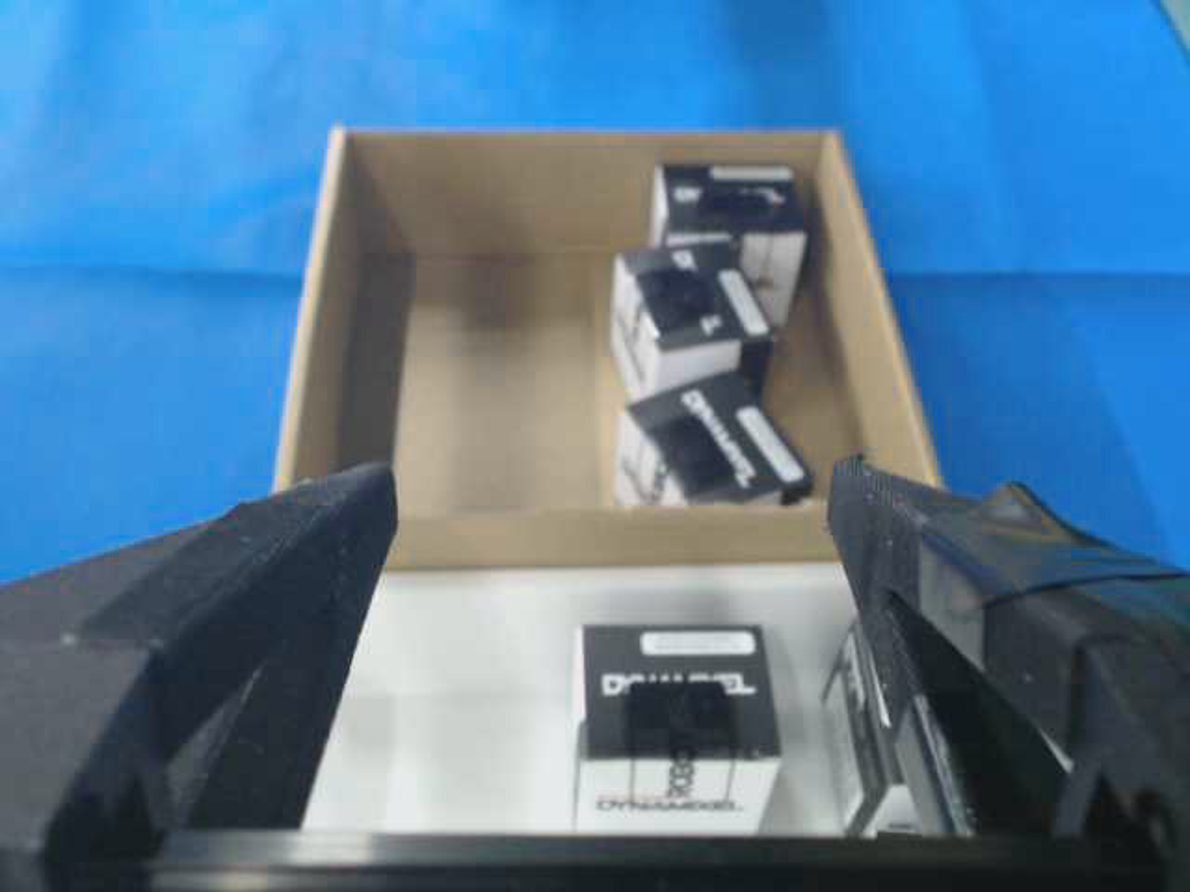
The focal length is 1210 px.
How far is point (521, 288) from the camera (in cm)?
55.2
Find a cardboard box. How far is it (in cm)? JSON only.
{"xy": [452, 357], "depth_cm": 52.3}
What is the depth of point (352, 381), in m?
0.511
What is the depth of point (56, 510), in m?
0.465
